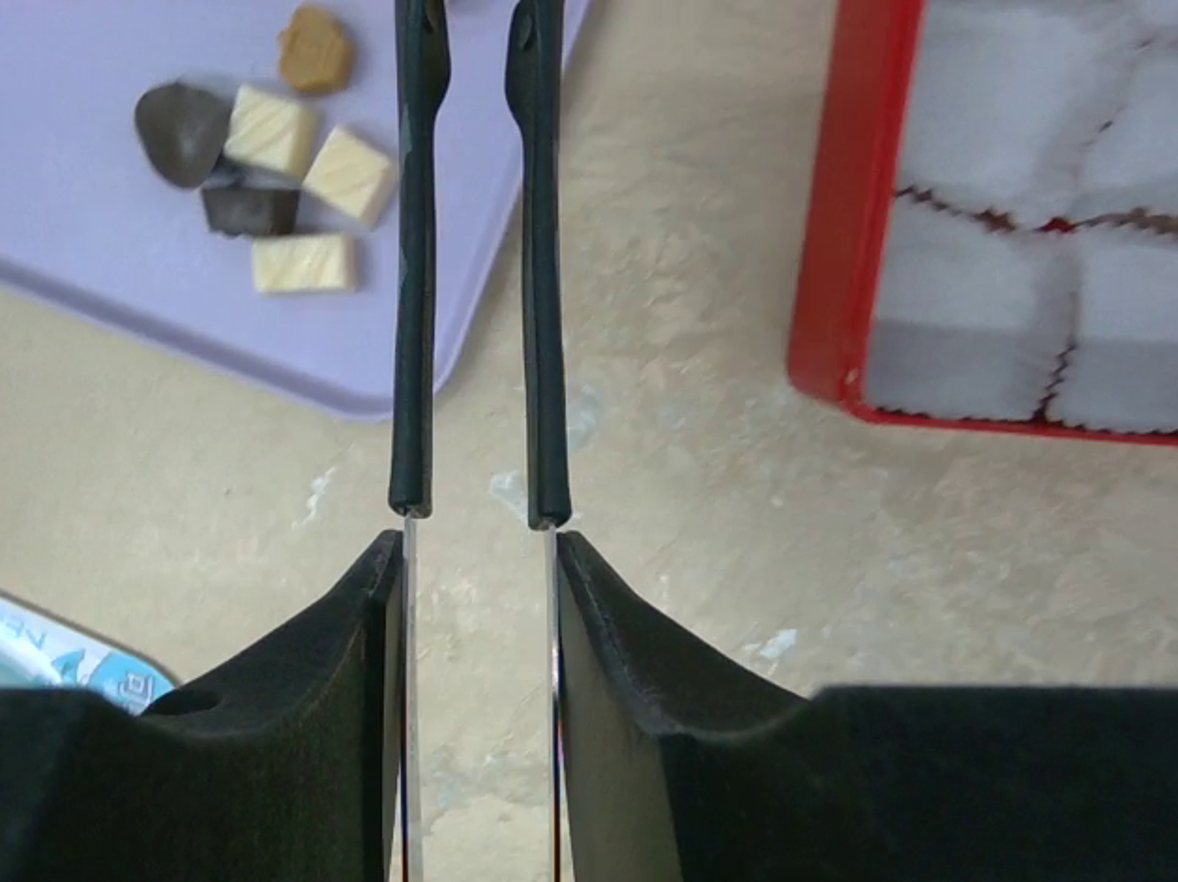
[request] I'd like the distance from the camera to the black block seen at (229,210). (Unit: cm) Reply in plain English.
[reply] 27.1 centimeters or so.
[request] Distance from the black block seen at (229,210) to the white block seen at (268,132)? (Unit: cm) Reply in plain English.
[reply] About 3.0 centimeters.
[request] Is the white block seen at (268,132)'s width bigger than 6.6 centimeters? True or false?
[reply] False
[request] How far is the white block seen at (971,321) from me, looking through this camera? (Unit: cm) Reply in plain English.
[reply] It's roughly 28.1 centimeters from the lens.
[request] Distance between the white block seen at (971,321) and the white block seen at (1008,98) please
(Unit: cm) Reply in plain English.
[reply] Around 7.3 centimeters, point to point.
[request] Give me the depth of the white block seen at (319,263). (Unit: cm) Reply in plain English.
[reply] Its depth is about 28.0 centimeters.
